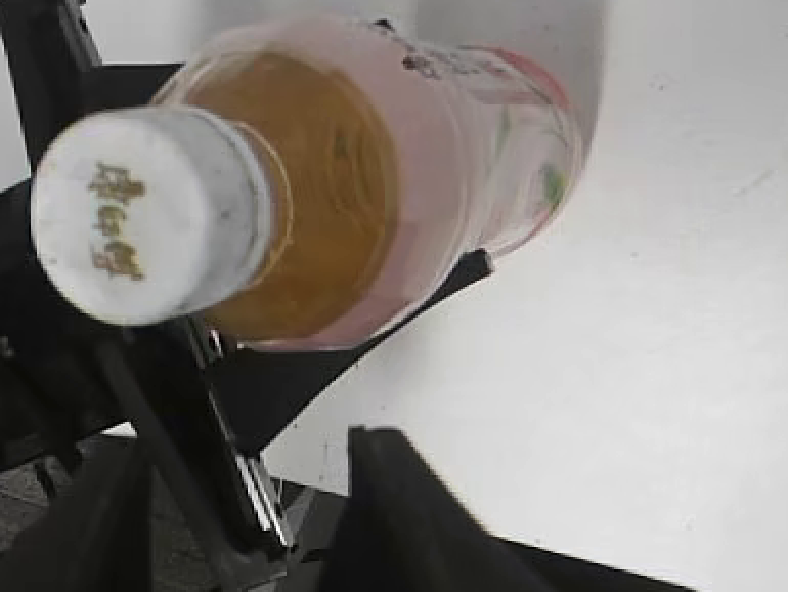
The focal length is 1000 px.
Is pulling the white cap at [152, 199] to the right in the photo a way to move it away from the bottle at [305, 181]?
Answer: no
If a laser dot intended for the bottle at [305, 181] fell on the white cap at [152, 199], would the dot be off to the right or left of where it should be?
Answer: left
